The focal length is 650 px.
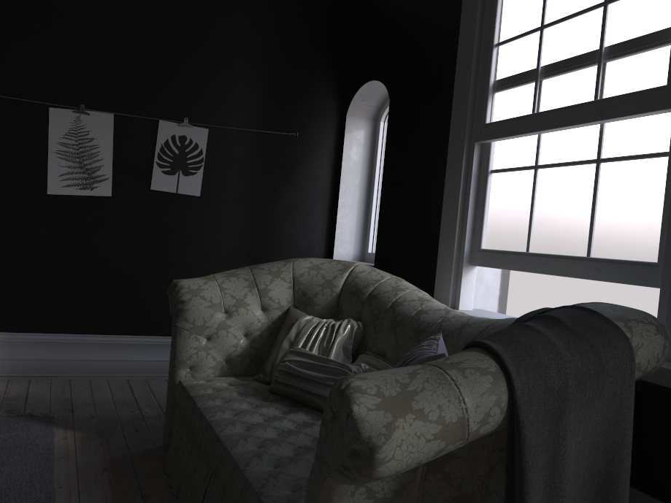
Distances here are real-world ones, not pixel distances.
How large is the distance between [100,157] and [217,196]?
0.97 meters

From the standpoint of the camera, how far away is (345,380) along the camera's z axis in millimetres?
1460

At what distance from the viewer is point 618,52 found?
2877 mm

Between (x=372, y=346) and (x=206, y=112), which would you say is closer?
(x=372, y=346)

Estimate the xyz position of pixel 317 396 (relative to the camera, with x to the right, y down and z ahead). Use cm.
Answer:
(-8, 67, 299)

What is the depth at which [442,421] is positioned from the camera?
1.39 meters

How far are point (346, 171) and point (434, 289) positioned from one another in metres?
1.96

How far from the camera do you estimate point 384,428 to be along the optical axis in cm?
136

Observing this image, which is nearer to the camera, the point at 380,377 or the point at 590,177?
the point at 380,377

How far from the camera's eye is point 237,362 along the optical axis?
3.69 meters

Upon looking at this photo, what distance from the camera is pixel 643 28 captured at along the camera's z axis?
2758 mm

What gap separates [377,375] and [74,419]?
315 centimetres

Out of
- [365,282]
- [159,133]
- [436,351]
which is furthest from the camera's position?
[159,133]

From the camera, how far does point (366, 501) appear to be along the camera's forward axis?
5.09 ft

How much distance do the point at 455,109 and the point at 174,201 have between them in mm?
2552

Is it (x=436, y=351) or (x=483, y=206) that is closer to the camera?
(x=436, y=351)

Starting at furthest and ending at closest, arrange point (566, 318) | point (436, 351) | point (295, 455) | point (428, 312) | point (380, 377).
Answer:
point (428, 312) > point (436, 351) > point (295, 455) > point (566, 318) > point (380, 377)

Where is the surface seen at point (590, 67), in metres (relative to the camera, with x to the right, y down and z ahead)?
(1.19, -0.86, 3.02)

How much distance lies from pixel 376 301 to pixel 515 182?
1.00 meters

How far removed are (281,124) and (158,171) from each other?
1143 mm

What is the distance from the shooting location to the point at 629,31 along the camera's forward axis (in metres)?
2.83

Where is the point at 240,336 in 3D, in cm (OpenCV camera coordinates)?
(-54, 49, 371)

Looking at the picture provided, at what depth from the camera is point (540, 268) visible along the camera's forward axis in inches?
128
